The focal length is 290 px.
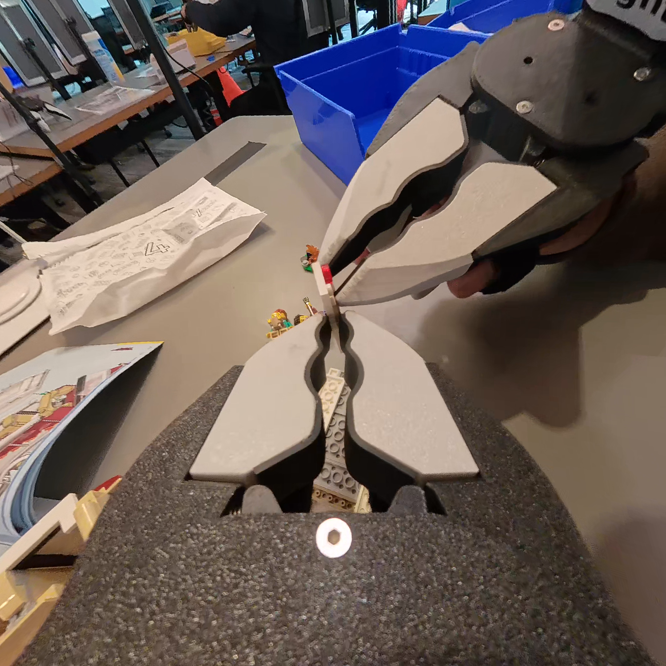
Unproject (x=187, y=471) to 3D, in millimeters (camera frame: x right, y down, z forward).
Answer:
(-32, 31, 64)

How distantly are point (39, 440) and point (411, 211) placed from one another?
265 mm

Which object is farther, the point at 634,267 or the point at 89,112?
the point at 89,112

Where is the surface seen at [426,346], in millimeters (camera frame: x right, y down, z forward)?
(74, 11, 231)

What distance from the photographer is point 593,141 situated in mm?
108

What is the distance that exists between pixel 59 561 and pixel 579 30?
33.6cm

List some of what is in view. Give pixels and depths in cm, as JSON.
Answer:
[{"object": "grey worktop", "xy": [221, 322], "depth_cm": 29.0}, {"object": "brick plates", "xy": [334, 424], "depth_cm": 19.7}, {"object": "built brick model", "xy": [28, 571], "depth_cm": 13.3}, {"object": "little toy figures", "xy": [279, 322], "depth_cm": 24.9}, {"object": "thin grey plate", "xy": [331, 303], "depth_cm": 11.7}]

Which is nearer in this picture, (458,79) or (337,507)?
(458,79)

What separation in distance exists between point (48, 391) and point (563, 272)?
42.7 centimetres

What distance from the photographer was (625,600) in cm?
13.1

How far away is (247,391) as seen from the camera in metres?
0.085

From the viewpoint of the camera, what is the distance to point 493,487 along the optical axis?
0.196 feet

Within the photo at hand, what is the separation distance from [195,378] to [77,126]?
5.836ft

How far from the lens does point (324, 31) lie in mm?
1440

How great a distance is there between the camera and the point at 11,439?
19.3cm

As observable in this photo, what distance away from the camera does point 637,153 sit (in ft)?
0.359

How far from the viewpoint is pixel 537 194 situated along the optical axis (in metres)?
0.111

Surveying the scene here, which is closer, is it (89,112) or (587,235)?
(587,235)
